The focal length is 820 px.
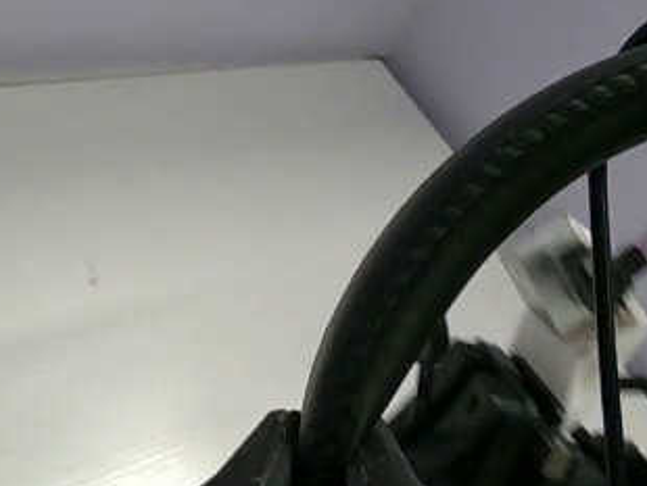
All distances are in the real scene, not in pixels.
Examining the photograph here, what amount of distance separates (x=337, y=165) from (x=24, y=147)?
0.287 m

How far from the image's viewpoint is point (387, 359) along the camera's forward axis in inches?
4.52

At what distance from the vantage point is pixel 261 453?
0.378ft

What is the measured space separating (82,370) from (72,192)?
0.158 meters

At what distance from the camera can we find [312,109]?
2.753 feet

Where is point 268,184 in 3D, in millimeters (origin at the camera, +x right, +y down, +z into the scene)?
(-48, -50, 734)

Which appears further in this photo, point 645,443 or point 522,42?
point 522,42

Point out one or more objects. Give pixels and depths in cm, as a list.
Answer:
- headband (518, 161): 11.4 cm

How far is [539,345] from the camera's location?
0.292m

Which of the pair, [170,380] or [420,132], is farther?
[420,132]

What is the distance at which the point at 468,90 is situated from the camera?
2.927 feet

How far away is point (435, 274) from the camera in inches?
4.48

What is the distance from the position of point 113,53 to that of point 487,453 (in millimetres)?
576

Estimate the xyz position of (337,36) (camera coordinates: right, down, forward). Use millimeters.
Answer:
(15, -217, 897)

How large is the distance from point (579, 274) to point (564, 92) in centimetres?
16.1

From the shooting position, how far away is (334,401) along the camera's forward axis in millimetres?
115

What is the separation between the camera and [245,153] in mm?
750

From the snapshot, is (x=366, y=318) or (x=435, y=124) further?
(x=435, y=124)
